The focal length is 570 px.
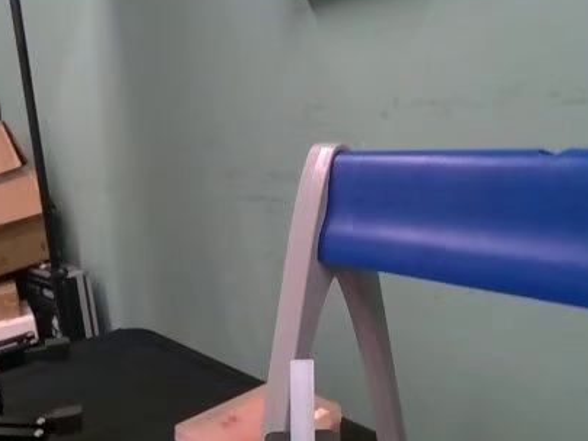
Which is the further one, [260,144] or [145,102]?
[145,102]

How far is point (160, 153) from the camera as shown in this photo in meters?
1.288

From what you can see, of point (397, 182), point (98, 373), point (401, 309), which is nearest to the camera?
point (397, 182)

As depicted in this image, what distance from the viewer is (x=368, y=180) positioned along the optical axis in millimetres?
333

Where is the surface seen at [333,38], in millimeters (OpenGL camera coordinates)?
(56, 265, -849)

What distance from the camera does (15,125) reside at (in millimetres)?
2084

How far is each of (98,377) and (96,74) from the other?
0.996 metres

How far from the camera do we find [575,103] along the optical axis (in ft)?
2.017

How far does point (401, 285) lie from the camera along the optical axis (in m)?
0.826

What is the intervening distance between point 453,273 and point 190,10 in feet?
3.143

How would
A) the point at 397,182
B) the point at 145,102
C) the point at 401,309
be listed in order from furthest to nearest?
the point at 145,102 → the point at 401,309 → the point at 397,182

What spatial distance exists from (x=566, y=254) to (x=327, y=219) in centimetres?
14.0

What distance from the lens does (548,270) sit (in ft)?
0.842

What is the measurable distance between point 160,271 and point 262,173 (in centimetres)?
50.3

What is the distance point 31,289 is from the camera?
1.751 metres

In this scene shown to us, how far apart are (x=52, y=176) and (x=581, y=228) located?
6.006 ft

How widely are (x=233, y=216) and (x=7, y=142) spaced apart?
0.981m

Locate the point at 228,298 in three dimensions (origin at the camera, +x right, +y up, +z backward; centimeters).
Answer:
(-13.7, -16.2, -118.0)

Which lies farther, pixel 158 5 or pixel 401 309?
pixel 158 5

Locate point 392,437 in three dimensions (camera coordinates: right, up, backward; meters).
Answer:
(0.075, -0.166, -0.432)

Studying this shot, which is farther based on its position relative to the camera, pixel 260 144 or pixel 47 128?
pixel 47 128

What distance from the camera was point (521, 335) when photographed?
69.9 centimetres

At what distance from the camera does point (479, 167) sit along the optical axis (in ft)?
0.937
